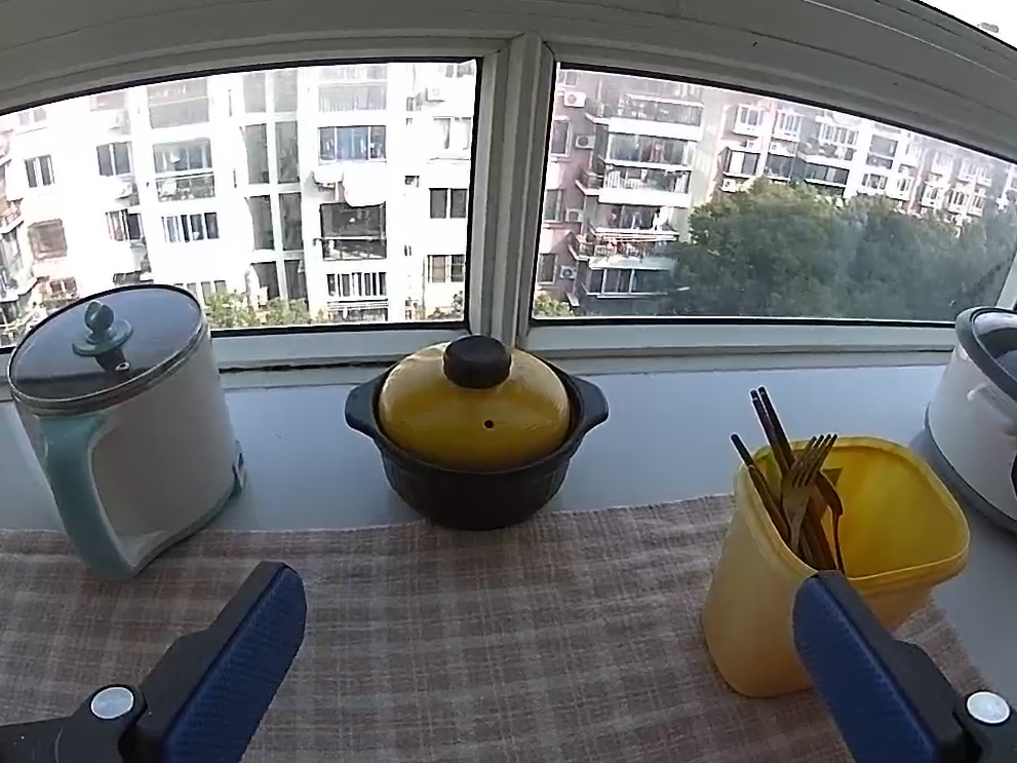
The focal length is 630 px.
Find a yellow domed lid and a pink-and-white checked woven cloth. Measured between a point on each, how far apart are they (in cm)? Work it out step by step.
Yellow domed lid: at (469, 404), depth ≈ 44.3 cm
Pink-and-white checked woven cloth: at (503, 752), depth ≈ 33.0 cm
Offset in the image plane ≈ 20.6 cm
Depth offset = 44.3 - 33.0 = 11.3 cm
Straight-line distance = √(offset in the image plane² + depth offset²) = √(20.6² + 11.3²) = 23.5 cm
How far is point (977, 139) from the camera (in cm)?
60.7
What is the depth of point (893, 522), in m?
0.381
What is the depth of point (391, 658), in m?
0.374
